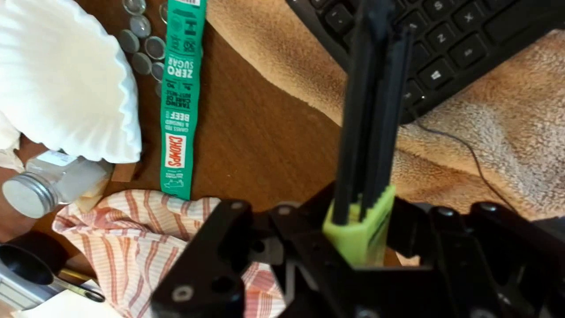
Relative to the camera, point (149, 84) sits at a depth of 12.8 inches.
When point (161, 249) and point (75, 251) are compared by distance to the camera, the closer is point (161, 249).
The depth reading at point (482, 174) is 9.6 inches.
